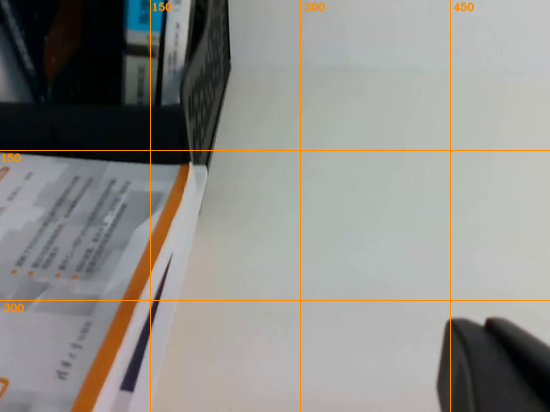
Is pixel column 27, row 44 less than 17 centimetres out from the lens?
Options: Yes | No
No
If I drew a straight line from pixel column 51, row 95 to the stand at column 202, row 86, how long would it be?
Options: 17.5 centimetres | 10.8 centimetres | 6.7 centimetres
10.8 centimetres
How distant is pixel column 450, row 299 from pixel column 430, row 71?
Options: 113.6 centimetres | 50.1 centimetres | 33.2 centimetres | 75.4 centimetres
33.2 centimetres
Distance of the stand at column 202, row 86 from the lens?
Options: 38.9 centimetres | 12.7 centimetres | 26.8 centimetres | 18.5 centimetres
38.9 centimetres
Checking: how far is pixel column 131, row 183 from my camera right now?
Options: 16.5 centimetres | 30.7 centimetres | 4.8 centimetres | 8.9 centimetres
30.7 centimetres
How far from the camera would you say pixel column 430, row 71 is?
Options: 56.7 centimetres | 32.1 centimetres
56.7 centimetres
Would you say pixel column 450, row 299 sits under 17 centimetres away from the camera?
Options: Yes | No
No
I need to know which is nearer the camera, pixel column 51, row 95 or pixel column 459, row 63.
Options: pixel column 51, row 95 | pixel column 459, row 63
pixel column 51, row 95
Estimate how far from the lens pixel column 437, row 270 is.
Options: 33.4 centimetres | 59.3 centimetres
33.4 centimetres
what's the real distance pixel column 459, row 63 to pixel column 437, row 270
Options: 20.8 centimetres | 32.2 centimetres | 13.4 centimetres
32.2 centimetres
